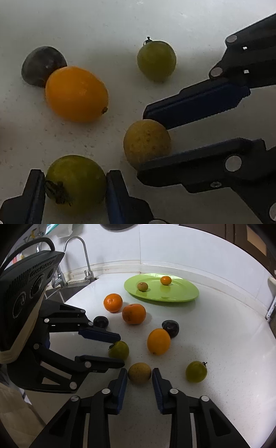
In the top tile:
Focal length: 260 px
Seen from the camera, the green persimmon-like fruit near (x=76, y=184) lies at a depth of 4 inches.
Measured from the camera, the spot at pixel (x=9, y=47) is 7 inches away.
In this photo, of the spot at pixel (x=166, y=38) and the yellow-orange citrus near (x=76, y=94), the one closer to the camera is the yellow-orange citrus near (x=76, y=94).
In camera coordinates, the spot at pixel (x=101, y=209) has a depth of 5 inches.
